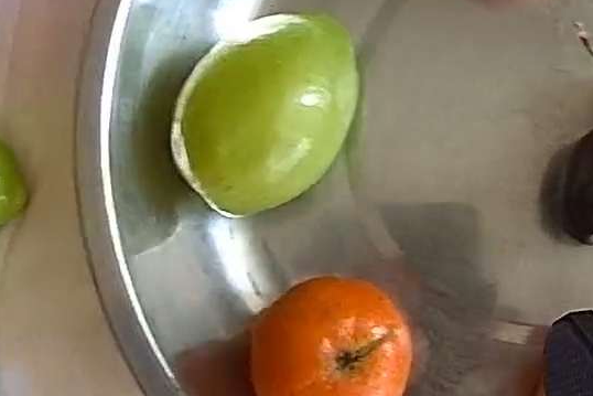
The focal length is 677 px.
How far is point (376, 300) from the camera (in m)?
0.148
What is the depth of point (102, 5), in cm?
16.4
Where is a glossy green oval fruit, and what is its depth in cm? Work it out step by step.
Location: (266, 113)
Edge pixels: (178, 169), (357, 58)
Span in pixels = sqrt((357 - 178)^2 + (169 - 58)^2) = 211 px
Real span ≈ 5.0 cm
Depth = focal length * real span / span in pixels = 677 * 5.0 / 211 = 16.0 cm
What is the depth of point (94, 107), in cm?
15.9
